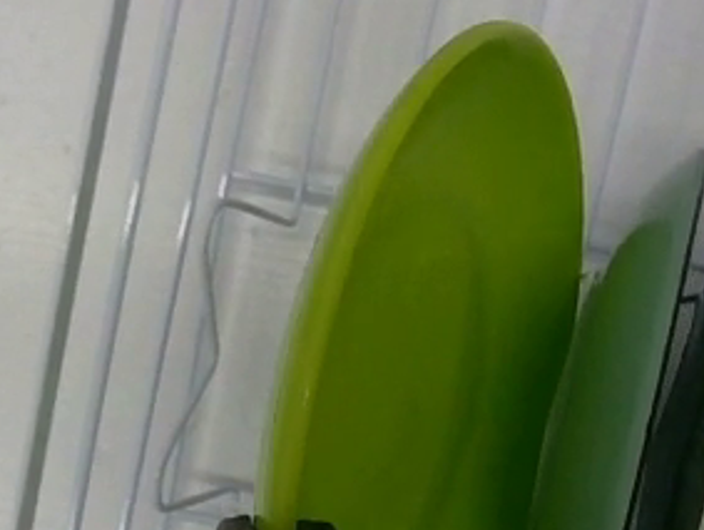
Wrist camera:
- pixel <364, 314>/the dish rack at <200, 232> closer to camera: pixel <364, 314>
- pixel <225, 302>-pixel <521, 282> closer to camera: pixel <521, 282>
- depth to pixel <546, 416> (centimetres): 23
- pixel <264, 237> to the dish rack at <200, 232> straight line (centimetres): 2
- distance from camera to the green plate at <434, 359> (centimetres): 20
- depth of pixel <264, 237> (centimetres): 32
